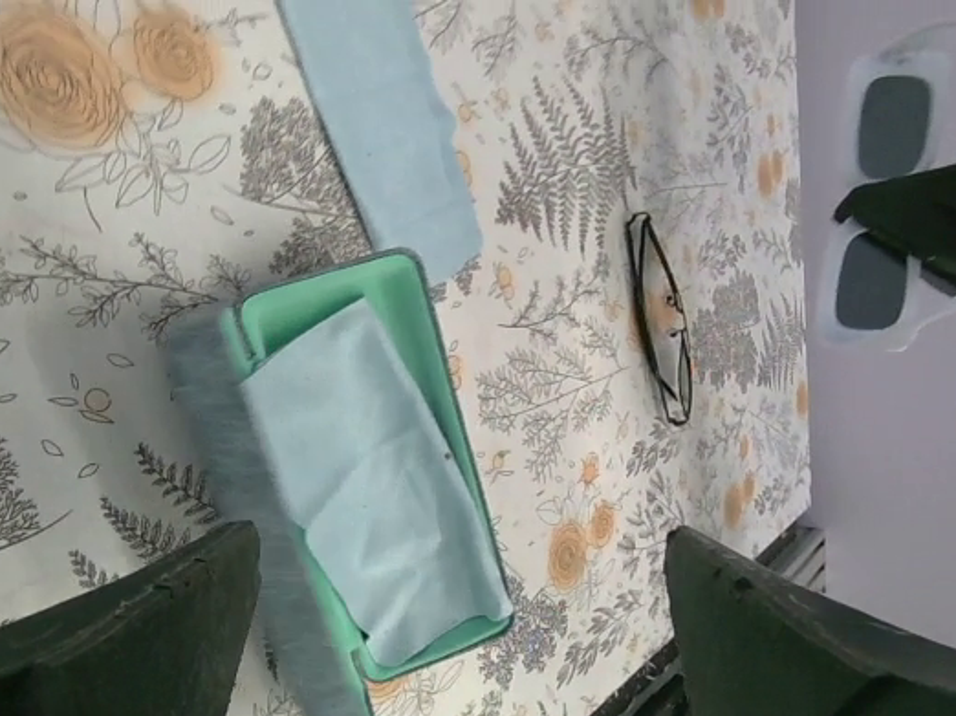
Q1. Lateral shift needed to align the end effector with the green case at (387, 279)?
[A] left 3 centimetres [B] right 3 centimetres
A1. [A]

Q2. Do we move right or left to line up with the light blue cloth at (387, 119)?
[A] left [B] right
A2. [A]

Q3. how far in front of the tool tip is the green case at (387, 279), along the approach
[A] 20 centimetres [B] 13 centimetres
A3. [B]

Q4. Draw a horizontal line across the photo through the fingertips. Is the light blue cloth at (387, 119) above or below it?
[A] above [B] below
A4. [A]

